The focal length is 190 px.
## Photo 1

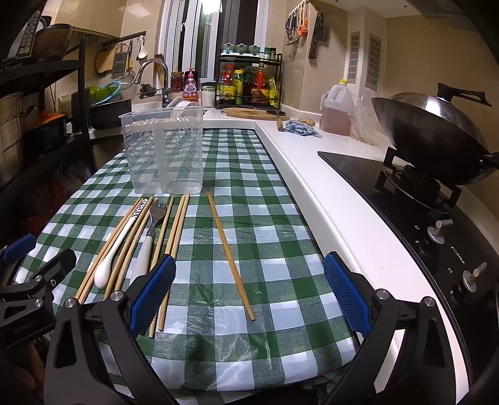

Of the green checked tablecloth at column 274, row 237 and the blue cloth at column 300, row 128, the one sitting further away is the blue cloth.
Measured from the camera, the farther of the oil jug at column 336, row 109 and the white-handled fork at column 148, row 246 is the oil jug.
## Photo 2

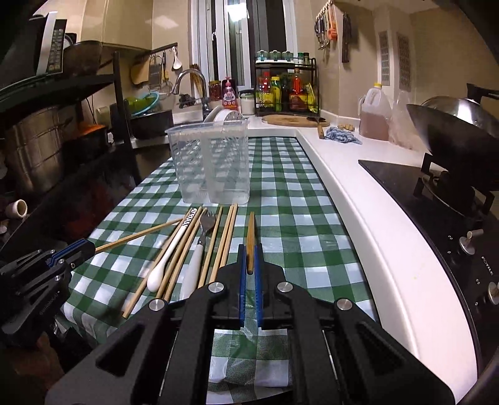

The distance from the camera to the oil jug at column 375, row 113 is 23 in.
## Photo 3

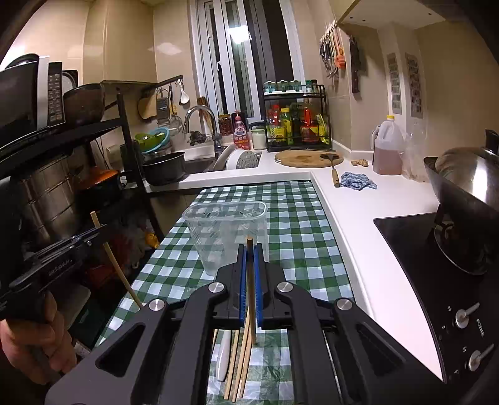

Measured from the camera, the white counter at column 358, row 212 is 17 in away.
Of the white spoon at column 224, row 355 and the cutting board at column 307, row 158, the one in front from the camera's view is the white spoon.
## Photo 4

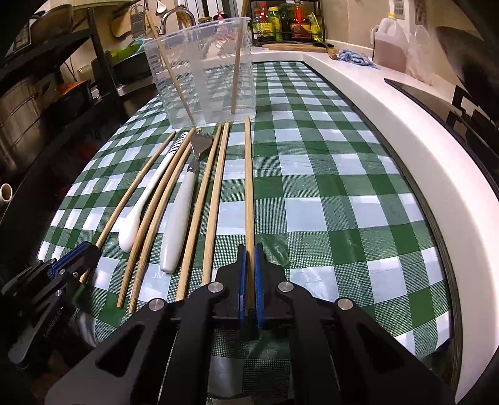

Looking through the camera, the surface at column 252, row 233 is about 5 in away.
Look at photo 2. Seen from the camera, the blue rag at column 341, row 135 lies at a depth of 22 in.
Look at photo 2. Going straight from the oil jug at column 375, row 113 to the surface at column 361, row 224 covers 26 in.
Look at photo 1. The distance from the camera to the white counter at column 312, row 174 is 13 in.
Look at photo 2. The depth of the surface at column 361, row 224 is 9 in.
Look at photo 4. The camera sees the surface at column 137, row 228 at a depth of 6 in.
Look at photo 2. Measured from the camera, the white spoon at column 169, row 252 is 10 in away.
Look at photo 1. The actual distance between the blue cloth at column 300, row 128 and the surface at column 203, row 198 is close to 17 in.
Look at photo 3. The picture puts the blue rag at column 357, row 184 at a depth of 22 in.
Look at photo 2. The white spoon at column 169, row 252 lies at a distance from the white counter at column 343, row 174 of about 13 in.
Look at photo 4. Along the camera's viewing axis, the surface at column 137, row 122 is 13 in out.
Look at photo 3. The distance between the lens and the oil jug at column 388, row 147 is 23 in.
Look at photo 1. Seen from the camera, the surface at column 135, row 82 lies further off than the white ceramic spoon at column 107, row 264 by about 23 in.
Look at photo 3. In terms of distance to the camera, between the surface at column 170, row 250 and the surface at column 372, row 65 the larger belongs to the surface at column 372, row 65.
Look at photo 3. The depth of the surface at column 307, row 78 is 42 in.
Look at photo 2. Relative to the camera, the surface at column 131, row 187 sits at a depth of 36 in.
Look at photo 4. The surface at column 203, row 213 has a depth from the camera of 6 in.
